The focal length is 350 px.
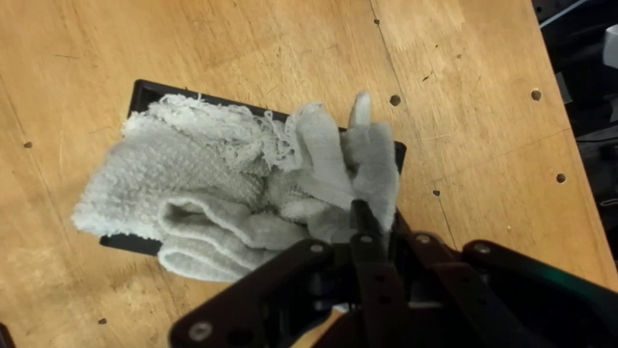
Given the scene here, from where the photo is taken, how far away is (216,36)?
0.295 metres

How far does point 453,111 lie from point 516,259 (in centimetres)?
23.0

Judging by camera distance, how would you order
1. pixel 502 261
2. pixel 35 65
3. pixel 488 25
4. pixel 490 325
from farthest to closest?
pixel 488 25, pixel 35 65, pixel 502 261, pixel 490 325

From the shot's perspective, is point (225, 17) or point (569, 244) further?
point (569, 244)

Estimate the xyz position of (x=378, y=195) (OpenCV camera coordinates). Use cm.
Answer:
(3.0, 0.9, 15.8)

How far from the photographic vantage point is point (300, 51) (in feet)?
0.994

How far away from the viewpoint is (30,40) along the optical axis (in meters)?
0.281

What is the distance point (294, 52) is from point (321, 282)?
233 millimetres

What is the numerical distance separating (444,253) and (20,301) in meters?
0.334

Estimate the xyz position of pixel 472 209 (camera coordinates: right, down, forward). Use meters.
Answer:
(0.148, 0.031, 0.323)

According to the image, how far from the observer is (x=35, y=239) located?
286 millimetres

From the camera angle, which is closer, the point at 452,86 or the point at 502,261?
the point at 502,261

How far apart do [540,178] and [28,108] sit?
44.4 centimetres

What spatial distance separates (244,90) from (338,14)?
10.5 cm

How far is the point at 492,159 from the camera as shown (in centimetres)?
32.4

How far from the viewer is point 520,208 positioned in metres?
0.328

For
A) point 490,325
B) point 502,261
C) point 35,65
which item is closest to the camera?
point 490,325

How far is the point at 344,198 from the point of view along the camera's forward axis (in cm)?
16.6

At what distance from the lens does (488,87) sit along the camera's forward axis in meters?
0.321

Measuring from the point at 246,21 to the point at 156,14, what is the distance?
7.3 cm

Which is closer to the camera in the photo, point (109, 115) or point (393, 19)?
point (109, 115)

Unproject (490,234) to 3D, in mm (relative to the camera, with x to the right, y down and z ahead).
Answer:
(166, 53, 326)

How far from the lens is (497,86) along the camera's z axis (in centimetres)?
32.2
